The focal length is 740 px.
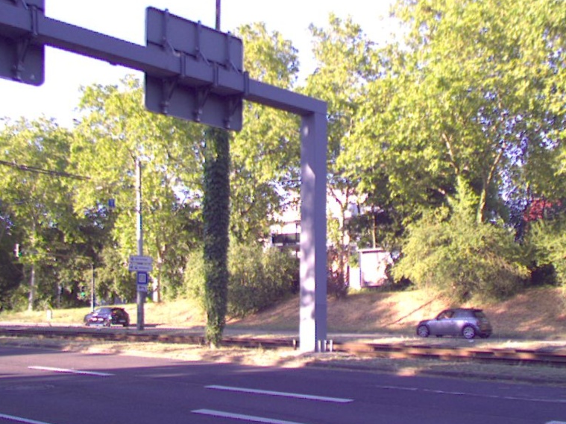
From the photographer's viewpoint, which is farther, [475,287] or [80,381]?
[475,287]

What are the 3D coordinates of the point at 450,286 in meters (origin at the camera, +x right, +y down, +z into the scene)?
(9.58, 4.16, 41.89)

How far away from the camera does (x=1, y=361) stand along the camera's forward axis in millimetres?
15917

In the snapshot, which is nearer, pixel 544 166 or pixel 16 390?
pixel 16 390

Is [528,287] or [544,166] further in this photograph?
[544,166]

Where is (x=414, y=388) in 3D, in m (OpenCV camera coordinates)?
(1.92, 2.48, 10.54)

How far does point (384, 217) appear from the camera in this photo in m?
62.0

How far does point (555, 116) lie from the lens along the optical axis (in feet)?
135

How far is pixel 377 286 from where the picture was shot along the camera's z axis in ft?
180

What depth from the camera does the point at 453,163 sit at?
162 ft

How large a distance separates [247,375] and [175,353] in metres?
5.36

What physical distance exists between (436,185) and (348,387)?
45.8 metres

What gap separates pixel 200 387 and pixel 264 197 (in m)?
45.5

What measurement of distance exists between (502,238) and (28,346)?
2889cm

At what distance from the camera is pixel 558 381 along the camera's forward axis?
36.8 feet

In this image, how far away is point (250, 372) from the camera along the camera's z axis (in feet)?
43.6

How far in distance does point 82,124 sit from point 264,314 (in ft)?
68.2

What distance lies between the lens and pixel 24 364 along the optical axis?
15538 millimetres

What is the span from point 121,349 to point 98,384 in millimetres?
7842

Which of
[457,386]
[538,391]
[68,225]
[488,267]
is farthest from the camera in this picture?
[68,225]

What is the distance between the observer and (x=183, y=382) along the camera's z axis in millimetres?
11520

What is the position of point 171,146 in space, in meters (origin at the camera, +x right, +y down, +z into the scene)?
(-7.89, -4.47, 53.90)

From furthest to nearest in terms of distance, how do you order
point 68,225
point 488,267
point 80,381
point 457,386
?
1. point 68,225
2. point 488,267
3. point 80,381
4. point 457,386
